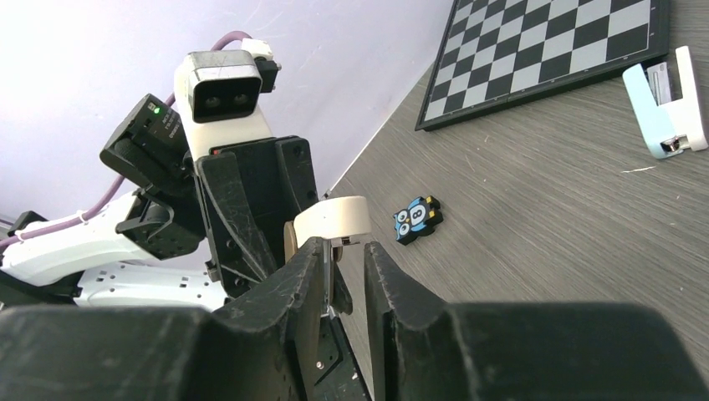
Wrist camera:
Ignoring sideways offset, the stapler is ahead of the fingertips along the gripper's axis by 16.4 centimetres.
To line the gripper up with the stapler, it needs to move 27.4 centimetres to the right.
